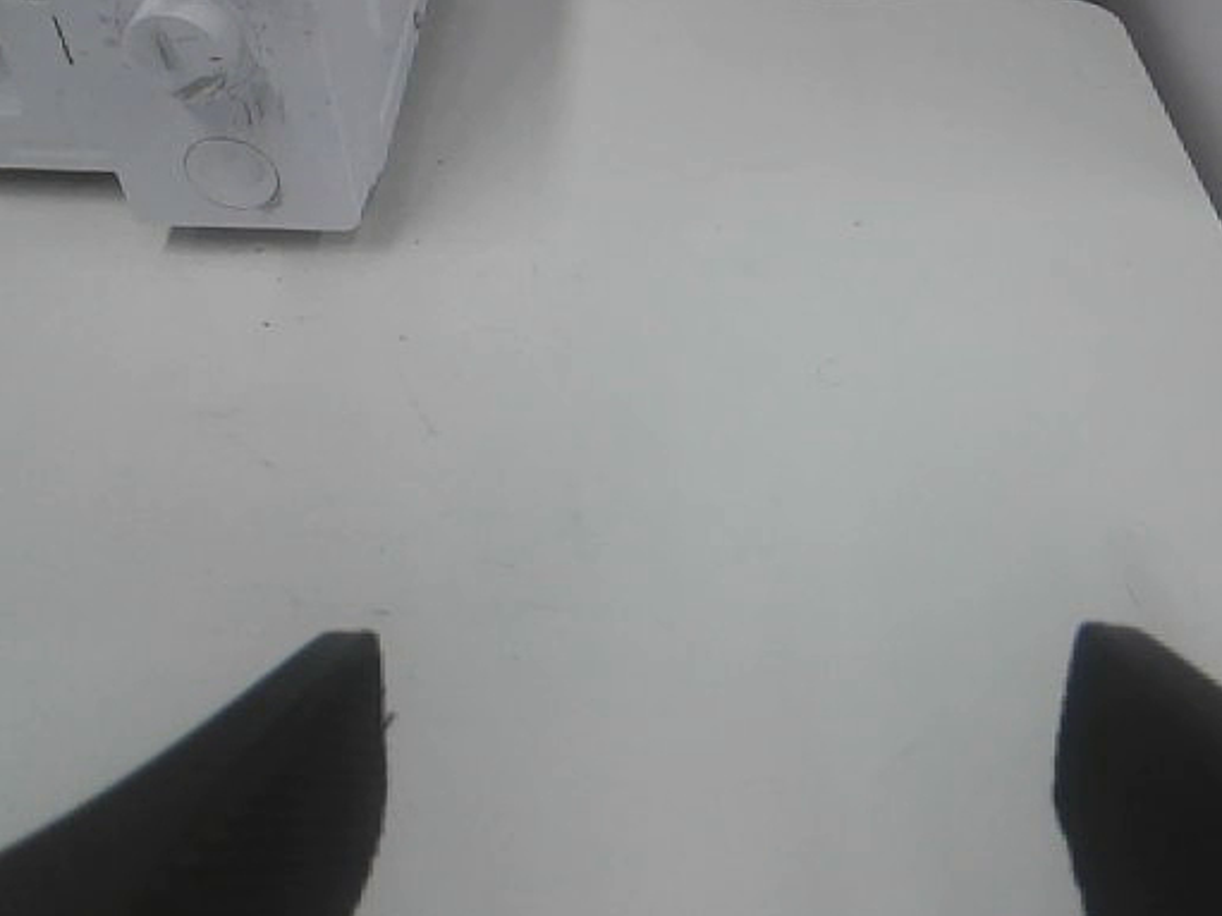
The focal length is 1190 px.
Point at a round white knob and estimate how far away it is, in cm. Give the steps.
Pixel: (185, 41)
Endpoints: (158, 83), (219, 3)
Size in the image = √((219 - 158)² + (83 - 3)²) = 101 px
Physical size ≈ 3.7 cm
Distance = focal length × physical size / size in the image = 1190 × 3.7 / 101 = 43.6 cm
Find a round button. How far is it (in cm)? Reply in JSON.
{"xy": [228, 173], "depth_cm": 49.1}
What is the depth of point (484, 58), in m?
0.640
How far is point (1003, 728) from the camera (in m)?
0.392
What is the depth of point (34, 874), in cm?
7.5
